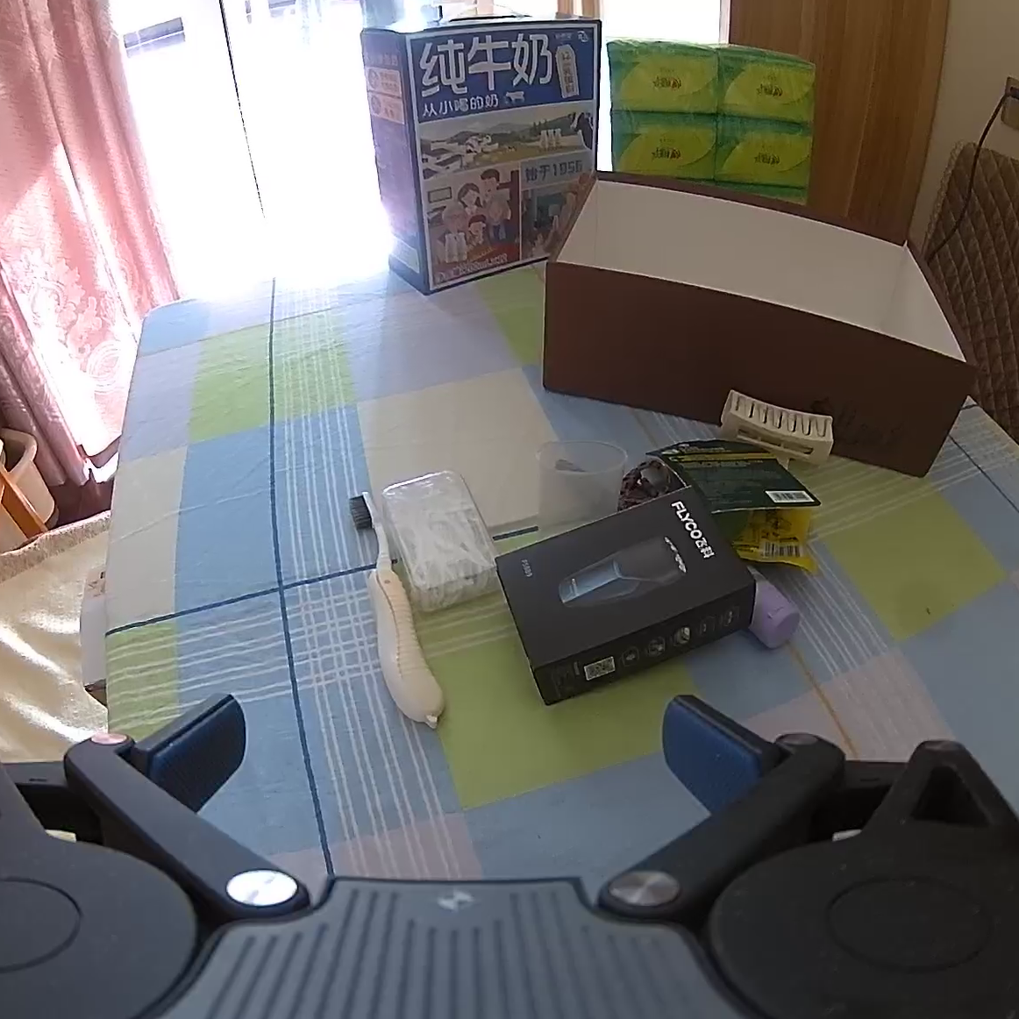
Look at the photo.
Hey, how wide's the black carton at (606, 598) in centimeters? -> 8.7 centimetres
Out of the blue milk carton at (484, 111) and the black carton at (606, 598), which is closer in? -> The black carton
